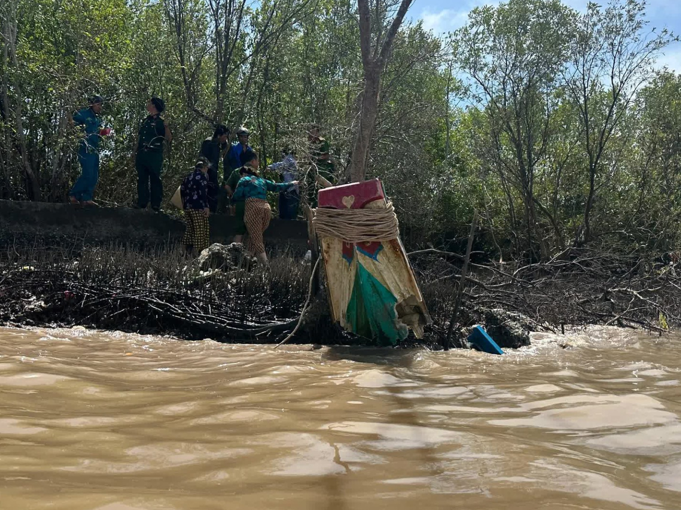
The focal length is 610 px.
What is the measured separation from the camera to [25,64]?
10600 millimetres

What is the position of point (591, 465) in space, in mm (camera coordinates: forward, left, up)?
(2032, -858, -721)

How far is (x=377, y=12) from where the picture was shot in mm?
7770

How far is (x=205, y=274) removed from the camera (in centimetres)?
711

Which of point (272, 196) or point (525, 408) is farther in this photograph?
point (272, 196)

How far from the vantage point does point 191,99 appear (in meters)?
13.4

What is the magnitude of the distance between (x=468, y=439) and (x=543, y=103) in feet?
53.5

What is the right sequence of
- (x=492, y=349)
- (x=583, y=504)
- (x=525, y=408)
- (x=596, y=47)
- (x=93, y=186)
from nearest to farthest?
(x=583, y=504) → (x=525, y=408) → (x=492, y=349) → (x=93, y=186) → (x=596, y=47)

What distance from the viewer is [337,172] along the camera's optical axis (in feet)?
38.6

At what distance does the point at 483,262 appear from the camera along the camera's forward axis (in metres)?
16.7

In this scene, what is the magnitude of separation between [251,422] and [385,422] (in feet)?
1.85

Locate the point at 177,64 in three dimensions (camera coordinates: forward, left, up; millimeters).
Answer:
(13545, 3514, 4149)

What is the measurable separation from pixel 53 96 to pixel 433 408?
10.7 m

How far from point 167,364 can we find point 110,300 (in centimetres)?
287

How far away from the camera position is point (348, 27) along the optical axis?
15.8m

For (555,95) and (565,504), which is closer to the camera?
(565,504)

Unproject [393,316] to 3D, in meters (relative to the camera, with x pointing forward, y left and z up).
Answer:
(5.35, -0.47, -0.54)

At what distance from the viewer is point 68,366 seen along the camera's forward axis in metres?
3.94

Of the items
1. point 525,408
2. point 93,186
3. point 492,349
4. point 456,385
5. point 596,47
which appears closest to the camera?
point 525,408

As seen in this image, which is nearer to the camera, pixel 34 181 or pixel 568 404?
pixel 568 404

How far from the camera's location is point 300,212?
14.2m

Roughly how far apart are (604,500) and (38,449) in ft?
5.87

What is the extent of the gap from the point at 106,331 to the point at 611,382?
485cm
